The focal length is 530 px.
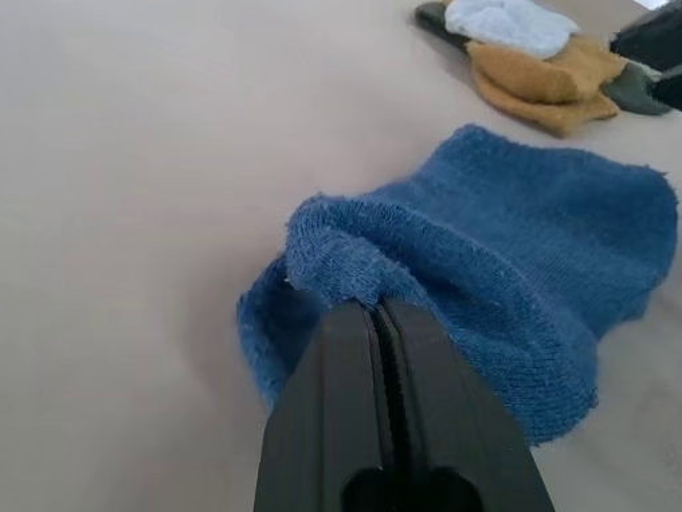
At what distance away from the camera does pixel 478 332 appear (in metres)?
0.123

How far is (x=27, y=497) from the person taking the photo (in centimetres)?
9.4

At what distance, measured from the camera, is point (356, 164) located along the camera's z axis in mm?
213

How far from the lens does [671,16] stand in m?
0.184

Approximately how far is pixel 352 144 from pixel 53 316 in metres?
0.138

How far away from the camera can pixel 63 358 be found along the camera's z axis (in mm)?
117

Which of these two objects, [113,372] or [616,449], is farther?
[616,449]

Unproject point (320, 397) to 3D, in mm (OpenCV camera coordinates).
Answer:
(-3, 18, 66)

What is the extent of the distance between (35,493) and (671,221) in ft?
0.709

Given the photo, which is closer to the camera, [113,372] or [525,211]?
[113,372]

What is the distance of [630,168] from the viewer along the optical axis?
20.8 cm

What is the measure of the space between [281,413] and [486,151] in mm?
170

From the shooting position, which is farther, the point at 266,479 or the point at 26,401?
the point at 26,401

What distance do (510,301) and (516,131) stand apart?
0.178 m

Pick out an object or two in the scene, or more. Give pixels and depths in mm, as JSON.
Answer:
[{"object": "blue sock", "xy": [522, 254], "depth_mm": 181}]

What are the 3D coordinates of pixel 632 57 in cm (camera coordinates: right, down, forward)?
(10.5, -7.2, 19.4)

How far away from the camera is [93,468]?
101 millimetres

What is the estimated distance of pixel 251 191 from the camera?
17.9cm
